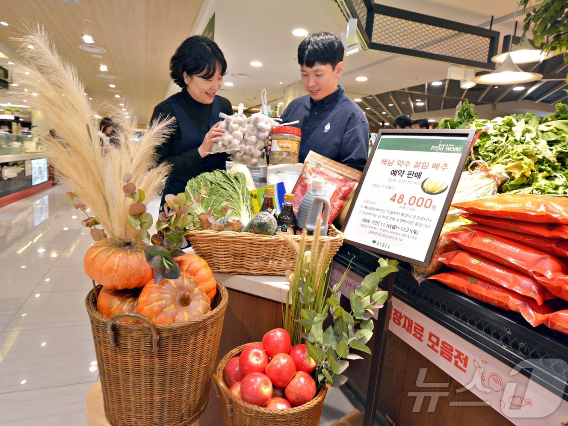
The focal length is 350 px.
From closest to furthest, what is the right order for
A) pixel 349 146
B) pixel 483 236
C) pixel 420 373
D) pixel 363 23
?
pixel 483 236, pixel 420 373, pixel 349 146, pixel 363 23

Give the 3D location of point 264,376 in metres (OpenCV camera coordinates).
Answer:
(-0.05, 0.43, 0.91)

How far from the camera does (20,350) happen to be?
84.4 inches

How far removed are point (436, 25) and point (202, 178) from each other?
3.02 metres

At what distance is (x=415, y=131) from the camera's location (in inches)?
42.6

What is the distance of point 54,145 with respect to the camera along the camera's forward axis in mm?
912

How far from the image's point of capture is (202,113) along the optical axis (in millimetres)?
2033

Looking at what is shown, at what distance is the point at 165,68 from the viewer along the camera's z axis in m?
10.0

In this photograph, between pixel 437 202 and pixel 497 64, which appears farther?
pixel 497 64

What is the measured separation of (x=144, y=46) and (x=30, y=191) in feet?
14.1

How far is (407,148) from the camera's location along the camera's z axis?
1.08 m

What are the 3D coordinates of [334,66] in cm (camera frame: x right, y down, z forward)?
(25, -73, 174)

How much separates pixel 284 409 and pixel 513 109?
1279 centimetres

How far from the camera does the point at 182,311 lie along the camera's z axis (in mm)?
896

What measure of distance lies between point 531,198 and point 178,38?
25.9 ft

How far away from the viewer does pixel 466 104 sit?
5.67 ft

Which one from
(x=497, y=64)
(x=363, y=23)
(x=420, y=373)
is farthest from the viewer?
(x=497, y=64)

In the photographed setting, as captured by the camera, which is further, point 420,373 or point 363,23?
point 363,23

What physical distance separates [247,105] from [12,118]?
319 inches

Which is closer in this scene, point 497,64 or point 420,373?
point 420,373

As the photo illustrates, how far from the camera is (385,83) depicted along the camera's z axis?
27.1 ft

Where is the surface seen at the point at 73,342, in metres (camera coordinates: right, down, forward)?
(-1.40, 0.87, 2.28)

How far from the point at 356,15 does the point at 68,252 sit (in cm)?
389
